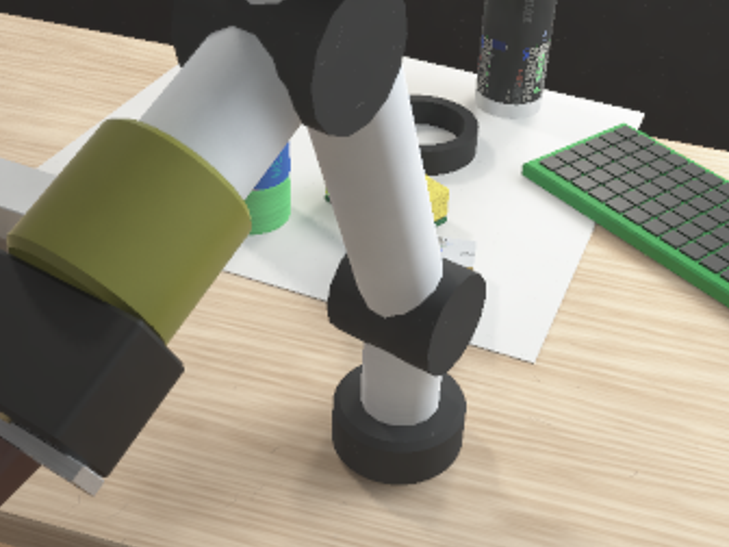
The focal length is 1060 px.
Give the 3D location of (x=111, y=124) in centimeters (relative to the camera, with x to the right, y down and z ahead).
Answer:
(-8.4, -5.0, 36.1)

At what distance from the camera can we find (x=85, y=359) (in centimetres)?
32.9

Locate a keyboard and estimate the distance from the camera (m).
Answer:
[727, 242], 0.801 m

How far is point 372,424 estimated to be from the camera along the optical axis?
2.018 feet

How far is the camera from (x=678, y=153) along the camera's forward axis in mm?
909

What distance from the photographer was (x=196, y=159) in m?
0.353

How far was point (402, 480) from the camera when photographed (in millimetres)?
618

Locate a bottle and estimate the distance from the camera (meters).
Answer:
[519, 9], 0.908 meters

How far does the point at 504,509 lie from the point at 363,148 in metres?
0.261

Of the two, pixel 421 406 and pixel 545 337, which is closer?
pixel 421 406

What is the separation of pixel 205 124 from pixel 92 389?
0.098 metres

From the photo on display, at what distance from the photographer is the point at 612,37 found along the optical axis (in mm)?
1269

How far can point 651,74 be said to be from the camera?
50.42 inches

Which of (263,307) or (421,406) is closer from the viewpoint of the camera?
(421,406)

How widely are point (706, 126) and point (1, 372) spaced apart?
1123 mm

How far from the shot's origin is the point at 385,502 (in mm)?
615

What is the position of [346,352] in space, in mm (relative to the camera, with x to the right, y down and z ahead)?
(-12, 53, 715)

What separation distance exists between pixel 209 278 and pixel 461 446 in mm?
312
